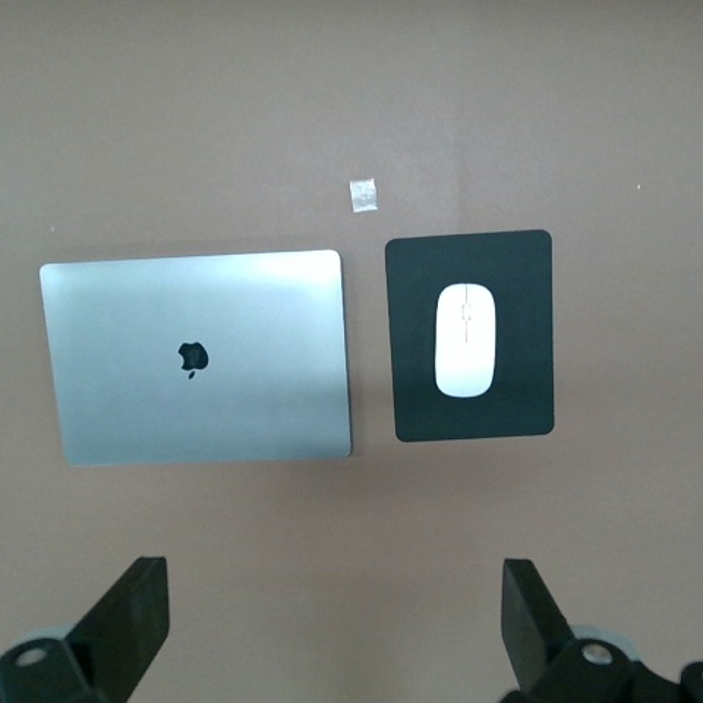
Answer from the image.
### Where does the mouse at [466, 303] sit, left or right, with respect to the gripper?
That's right.

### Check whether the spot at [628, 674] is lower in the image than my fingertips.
Yes.

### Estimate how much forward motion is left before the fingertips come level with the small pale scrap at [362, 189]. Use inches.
Roughly 16 inches.

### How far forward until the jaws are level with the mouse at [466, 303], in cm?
About 41 centimetres, forward only.

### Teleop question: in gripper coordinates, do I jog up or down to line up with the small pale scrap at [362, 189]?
Move up.

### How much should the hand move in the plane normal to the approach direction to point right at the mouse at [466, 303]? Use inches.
Move 4 inches right and 3 inches up.

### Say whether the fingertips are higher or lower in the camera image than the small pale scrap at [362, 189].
In the camera image, the fingertips appear lower than the small pale scrap at [362, 189].

